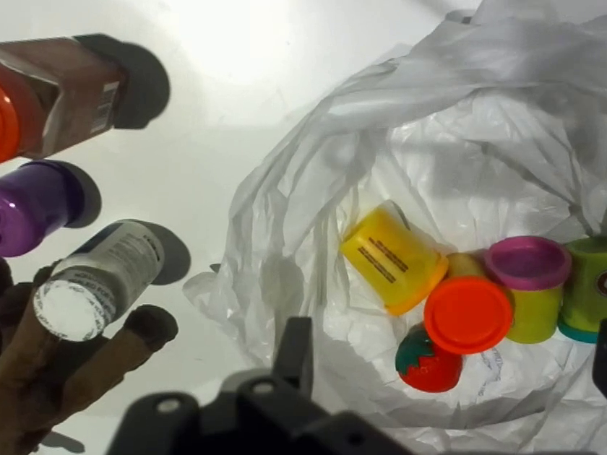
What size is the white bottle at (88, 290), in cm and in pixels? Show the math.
True size ≈ 8.7 cm
Edge pixels: (49, 330), (149, 229)
Size in pixels = √((149 - 49)² + (330 - 229)²) = 142 px
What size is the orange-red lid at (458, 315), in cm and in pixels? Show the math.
True size ≈ 5.1 cm
Edge pixels: (424, 315), (512, 315)
Size in pixels = 512 - 424 = 88 px
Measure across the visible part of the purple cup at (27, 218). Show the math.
True size ≈ 4.4 cm
Edge pixels: (8, 174), (38, 244)
Size in pixels = √((38 - 8)² + (244 - 174)²) = 76 px
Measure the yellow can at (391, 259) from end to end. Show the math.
True size ≈ 5.9 cm
Edge pixels: (356, 224), (427, 295)
Size in pixels = √((427 - 356)² + (295 - 224)²) = 100 px
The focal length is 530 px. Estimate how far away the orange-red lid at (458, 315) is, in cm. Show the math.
Depth = focal length × true size / size in pixels = 530 × 5.1 / 88 = 30.7 cm
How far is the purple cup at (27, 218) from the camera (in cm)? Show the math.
Depth = focal length × true size / size in pixels = 530 × 4.4 / 76 = 30.7 cm
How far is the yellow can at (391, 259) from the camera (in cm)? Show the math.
Depth = focal length × true size / size in pixels = 530 × 5.9 / 100 = 31.3 cm
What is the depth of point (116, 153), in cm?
33.8
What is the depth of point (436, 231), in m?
0.345
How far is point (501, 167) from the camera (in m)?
0.326
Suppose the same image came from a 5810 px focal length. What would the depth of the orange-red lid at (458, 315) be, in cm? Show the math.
Depth = focal length × true size / size in pixels = 5810 × 5.1 / 88 = 336.7 cm
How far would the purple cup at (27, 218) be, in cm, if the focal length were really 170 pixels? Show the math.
Depth = focal length × true size / size in pixels = 170 × 4.4 / 76 = 9.8 cm
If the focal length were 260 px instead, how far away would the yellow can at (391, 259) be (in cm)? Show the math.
Depth = focal length × true size / size in pixels = 260 × 5.9 / 100 = 15.3 cm
